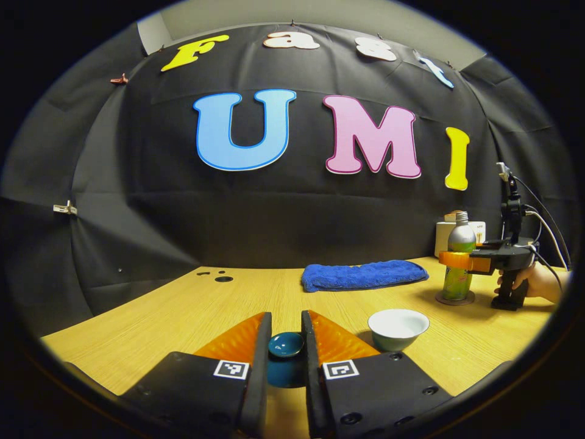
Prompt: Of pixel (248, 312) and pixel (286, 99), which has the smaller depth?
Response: pixel (248, 312)

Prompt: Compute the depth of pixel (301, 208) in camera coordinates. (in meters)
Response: 0.600 m

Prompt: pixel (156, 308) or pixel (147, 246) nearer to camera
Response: pixel (156, 308)

